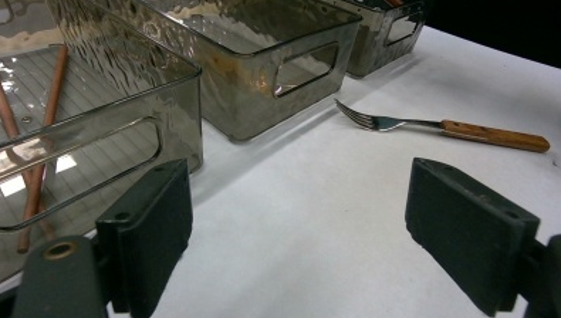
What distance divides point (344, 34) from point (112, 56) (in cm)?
19.9

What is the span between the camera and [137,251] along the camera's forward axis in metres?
0.064

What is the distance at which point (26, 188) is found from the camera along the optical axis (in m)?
0.186

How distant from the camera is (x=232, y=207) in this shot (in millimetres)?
204

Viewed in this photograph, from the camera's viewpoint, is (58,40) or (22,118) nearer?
(22,118)

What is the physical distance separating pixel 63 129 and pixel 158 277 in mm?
96

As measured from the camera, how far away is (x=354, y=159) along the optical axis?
253mm

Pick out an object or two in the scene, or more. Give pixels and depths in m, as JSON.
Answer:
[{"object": "fork", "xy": [435, 125], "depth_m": 0.288}]

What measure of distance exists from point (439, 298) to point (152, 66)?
234mm

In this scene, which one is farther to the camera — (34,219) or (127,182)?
(127,182)

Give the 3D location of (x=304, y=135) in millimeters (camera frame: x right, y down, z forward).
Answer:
(21, -20, 269)

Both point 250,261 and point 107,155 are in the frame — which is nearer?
point 250,261

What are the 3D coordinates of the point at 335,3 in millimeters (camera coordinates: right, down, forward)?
(60, -168, 330)

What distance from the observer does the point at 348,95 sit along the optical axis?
329mm

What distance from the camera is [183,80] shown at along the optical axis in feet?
0.554

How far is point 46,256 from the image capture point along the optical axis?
6.0cm

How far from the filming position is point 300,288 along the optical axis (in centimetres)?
16.9

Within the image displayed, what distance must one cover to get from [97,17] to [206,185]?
16.6cm
